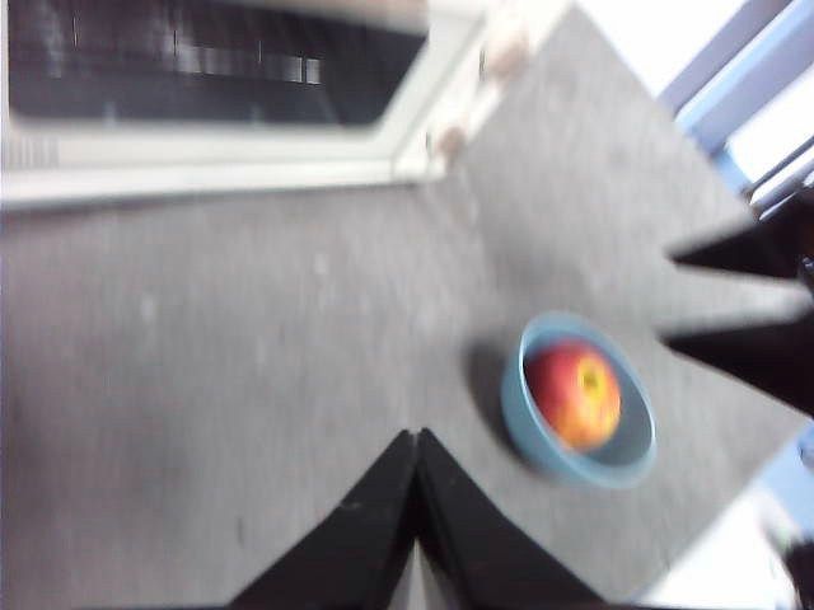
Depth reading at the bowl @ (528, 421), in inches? 15.4in
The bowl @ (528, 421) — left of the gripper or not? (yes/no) no
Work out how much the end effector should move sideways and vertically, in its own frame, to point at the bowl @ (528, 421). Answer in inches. 2.9in to the right and 5.5in down
